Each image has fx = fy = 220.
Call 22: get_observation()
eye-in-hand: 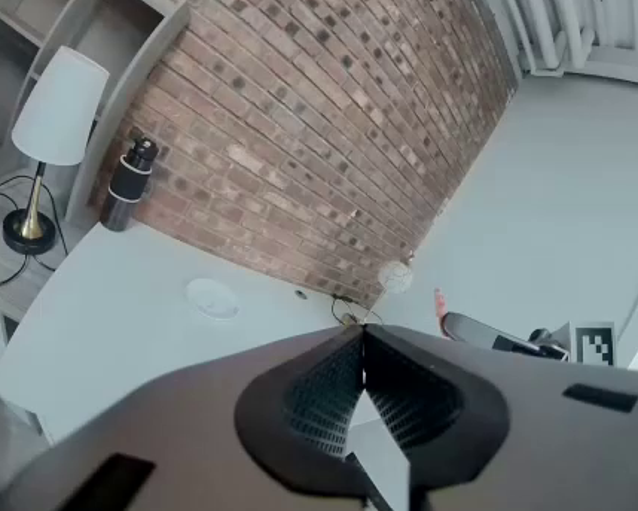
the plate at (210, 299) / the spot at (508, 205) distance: 138.8 cm
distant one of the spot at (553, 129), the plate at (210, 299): The spot at (553, 129)
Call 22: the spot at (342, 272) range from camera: 109.1 cm
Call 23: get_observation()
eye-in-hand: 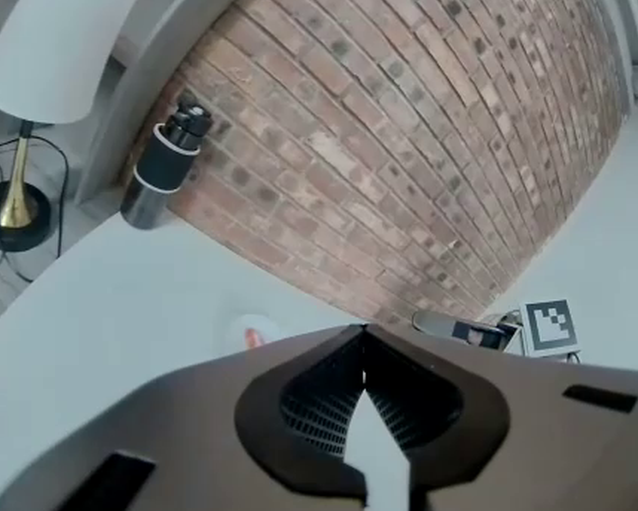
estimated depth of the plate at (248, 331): 44.0 cm
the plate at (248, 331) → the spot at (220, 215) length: 27.1 cm
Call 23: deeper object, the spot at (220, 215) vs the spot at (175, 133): The spot at (220, 215)
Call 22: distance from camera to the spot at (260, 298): 78.2 cm
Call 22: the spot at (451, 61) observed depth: 69.0 cm
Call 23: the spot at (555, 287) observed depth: 67.7 cm
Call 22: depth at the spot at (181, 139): 57.5 cm
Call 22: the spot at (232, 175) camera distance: 68.5 cm
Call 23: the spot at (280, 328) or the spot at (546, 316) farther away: The spot at (280, 328)
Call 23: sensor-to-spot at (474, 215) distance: 59.6 cm
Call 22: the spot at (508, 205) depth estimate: 91.5 cm
